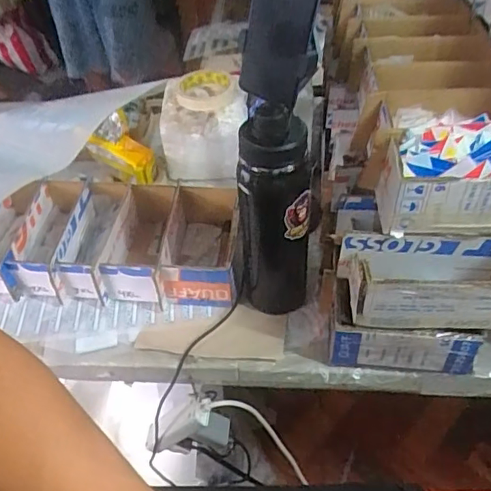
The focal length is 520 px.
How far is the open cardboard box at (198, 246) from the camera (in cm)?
69.3
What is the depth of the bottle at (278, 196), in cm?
58.2
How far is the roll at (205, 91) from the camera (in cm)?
82.5
